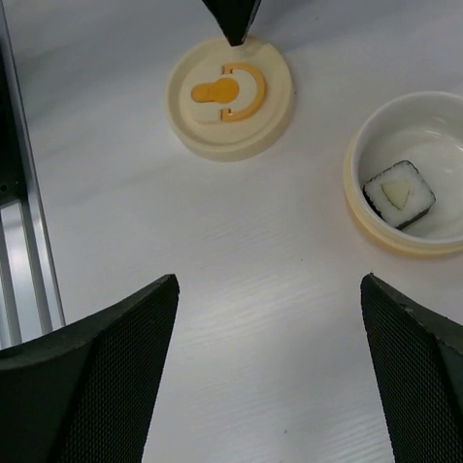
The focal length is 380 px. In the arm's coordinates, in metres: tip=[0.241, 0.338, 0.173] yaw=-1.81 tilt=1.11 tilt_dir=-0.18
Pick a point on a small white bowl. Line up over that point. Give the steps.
Small white bowl: at (458, 147)
Spot straight below the gripper: (292, 305)
Gap right in the image ≈ 0.134 m
Gap up in the image ≈ 0.122 m
Image right, in the arm's axes = (cos(yaw), sin(yaw)) = (cos(-1.81), sin(-1.81)) = (-0.237, -0.972)
Image up, in the arm's axes = (-sin(yaw), cos(yaw)) = (0.972, -0.237)
Move = gap right × image right + gap up × image up = 0.134 × (-0.237, -0.972) + 0.122 × (0.972, -0.237) = (0.087, -0.159) m
Goal = tip + move = (0.241, 0.338) + (0.087, -0.159) = (0.328, 0.179) m
Distance to move = √(0.087² + (-0.159)²) = 0.181 m
Lined up before the move (within 0.02 m)? 0.181 ≥ 0.02, so no
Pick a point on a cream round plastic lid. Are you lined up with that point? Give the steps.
Cream round plastic lid: at (230, 94)
Spot straight below the gripper: (292, 305)
Gap right in the image ≈ -0.051 m
Gap up in the image ≈ 0.177 m
Image right, in the arm's axes = (cos(yaw), sin(yaw)) = (cos(-1.81), sin(-1.81)) = (-0.237, -0.972)
Image up, in the arm's axes = (-sin(yaw), cos(yaw)) = (0.972, -0.237)
Move = gap right × image right + gap up × image up = -0.051 × (-0.237, -0.972) + 0.177 × (0.972, -0.237) = (0.184, 0.008) m
Goal = tip + move = (0.241, 0.338) + (0.184, 0.008) = (0.425, 0.346) m
Distance to move = √(0.184² + 0.008²) = 0.184 m
Lined up (within 0.02 m)? 0.184 ≥ 0.02, so no
